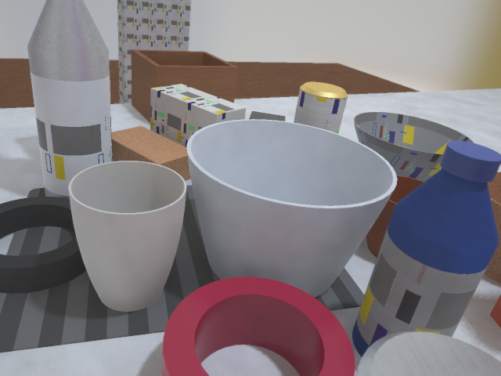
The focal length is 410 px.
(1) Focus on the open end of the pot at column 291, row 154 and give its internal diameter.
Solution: 16.6 cm.
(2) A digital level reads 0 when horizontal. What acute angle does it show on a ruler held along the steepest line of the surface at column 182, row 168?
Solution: 90°.
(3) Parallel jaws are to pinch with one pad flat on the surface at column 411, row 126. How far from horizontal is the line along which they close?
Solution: 27°.
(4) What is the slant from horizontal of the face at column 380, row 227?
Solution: 83°.
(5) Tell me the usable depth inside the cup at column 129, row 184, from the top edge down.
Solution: 8.8 cm.
